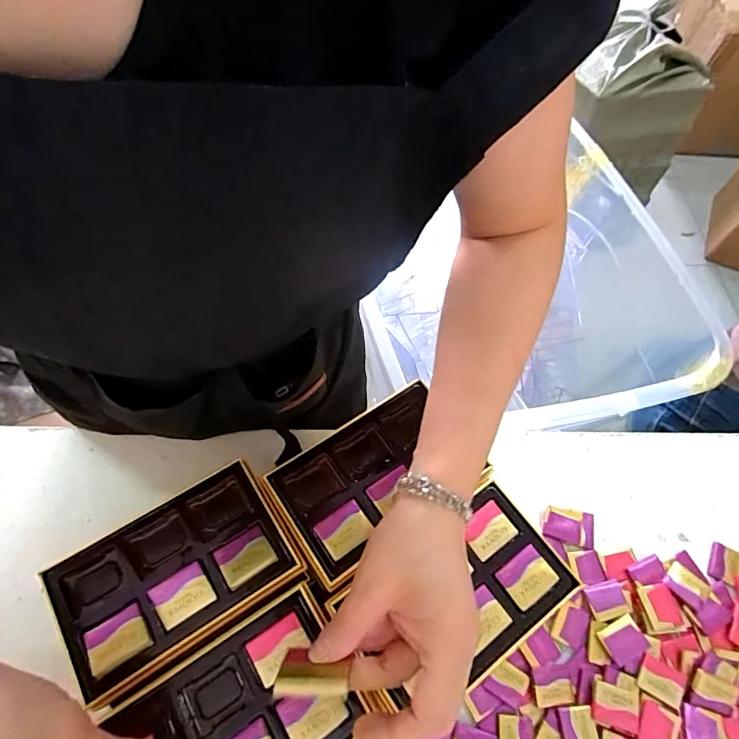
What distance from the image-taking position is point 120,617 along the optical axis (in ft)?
1.043

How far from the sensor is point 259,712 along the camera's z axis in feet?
0.984

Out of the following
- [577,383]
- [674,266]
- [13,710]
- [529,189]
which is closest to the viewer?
[13,710]

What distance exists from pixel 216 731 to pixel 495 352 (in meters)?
0.306

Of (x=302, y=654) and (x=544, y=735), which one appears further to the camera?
(x=544, y=735)

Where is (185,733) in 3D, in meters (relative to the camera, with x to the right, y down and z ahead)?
(-0.121, 0.239, 0.293)

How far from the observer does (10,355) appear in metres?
0.803

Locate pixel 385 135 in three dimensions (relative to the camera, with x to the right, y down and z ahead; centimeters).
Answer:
(0.6, -9.6, 19.6)

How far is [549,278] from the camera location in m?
0.321

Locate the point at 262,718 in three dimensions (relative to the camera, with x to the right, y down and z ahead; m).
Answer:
(-0.071, 0.231, 0.298)

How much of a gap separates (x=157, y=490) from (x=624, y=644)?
1.701 feet

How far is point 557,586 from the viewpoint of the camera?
13.76 inches

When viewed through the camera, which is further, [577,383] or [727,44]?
[727,44]

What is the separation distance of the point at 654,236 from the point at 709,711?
679 millimetres

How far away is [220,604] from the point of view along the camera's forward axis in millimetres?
329

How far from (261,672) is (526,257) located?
333 millimetres

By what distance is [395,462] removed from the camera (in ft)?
1.280

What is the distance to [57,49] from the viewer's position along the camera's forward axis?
0.142m

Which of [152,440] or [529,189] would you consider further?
[152,440]

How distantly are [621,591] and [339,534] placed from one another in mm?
331

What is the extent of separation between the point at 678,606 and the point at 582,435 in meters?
0.200

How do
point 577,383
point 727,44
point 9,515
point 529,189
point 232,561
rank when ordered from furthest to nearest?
point 727,44, point 577,383, point 9,515, point 232,561, point 529,189

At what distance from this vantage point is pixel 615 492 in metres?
0.555
